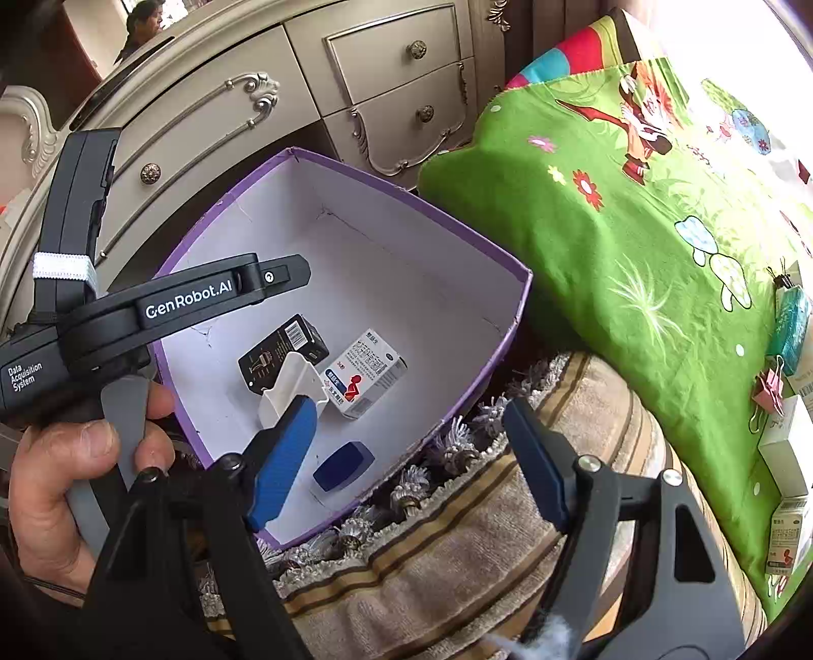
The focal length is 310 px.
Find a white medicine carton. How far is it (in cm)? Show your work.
Location: (367, 372)
Edges: (331, 402), (391, 346)
Span in pixels = sqrt((391 - 331)^2 + (402 - 346)^2) = 82 px
Actual span ≈ 6.9 cm
Depth = focal length * actual span / span in pixels = 310 * 6.9 / 82 = 26.1 cm
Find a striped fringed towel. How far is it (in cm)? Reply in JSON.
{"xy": [483, 548], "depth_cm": 8.8}
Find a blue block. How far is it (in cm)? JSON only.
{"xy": [343, 465], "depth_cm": 23.6}
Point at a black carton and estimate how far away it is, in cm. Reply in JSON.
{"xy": [281, 350], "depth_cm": 27.6}
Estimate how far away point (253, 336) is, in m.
0.33
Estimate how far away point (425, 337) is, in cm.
29.7
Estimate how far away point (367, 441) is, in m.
0.27
